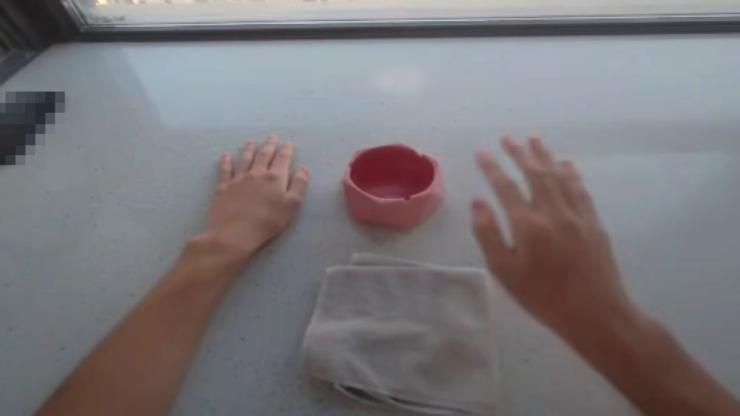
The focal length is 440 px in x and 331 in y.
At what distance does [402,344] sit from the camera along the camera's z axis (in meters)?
0.402

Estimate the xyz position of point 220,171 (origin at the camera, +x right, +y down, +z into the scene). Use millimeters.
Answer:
(-176, -57, 516)

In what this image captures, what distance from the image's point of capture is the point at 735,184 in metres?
1.214

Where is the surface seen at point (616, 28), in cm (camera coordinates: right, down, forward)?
(45.5, -42.4, 72.5)

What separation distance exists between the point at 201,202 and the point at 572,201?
37.5 cm

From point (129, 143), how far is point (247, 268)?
0.989 ft

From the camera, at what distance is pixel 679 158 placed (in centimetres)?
106.3

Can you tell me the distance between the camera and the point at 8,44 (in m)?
0.674

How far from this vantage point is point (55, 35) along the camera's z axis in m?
0.690

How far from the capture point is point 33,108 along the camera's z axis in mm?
641

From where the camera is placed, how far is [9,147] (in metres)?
0.544

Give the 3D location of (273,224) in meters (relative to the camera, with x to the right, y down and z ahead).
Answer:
(-0.095, 0.019, 0.450)

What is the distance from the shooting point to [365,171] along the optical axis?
48.2 centimetres

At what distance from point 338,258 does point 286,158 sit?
15.6cm

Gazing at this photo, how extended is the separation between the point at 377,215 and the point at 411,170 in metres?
0.082

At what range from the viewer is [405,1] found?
70.7 centimetres
